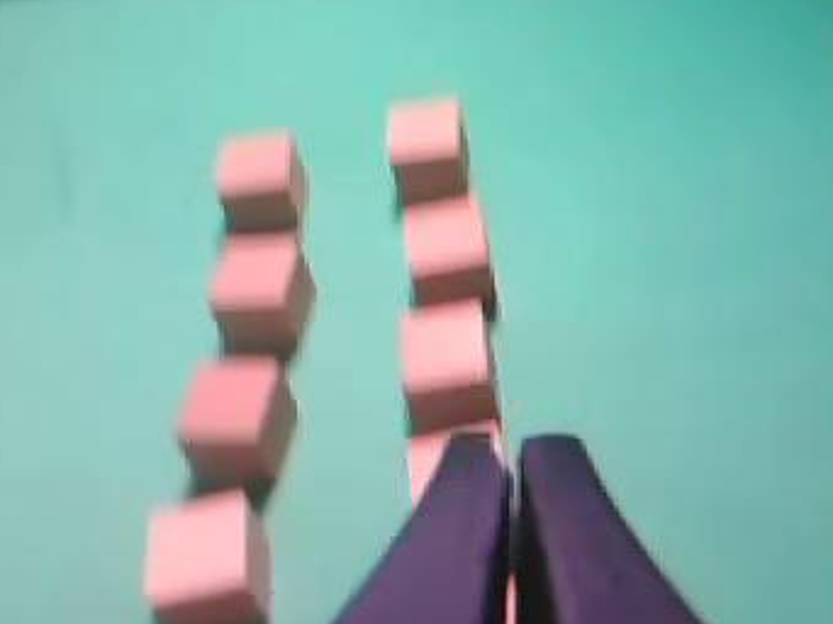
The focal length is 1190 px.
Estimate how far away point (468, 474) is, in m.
0.10
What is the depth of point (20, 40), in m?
0.67
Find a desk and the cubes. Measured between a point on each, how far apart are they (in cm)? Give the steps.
Desk: at (753, 254), depth: about 47.0 cm
Cubes: at (237, 415), depth: about 40.4 cm
Gap in the image plane: about 19.4 cm
Depth gap = 47.0 - 40.4 = 6.6 cm
Distance = sqrt(gap in the image plane^2 + depth gap^2) = sqrt(19.4^2 + 6.6^2) = 20.5 cm
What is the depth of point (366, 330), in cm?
46.1
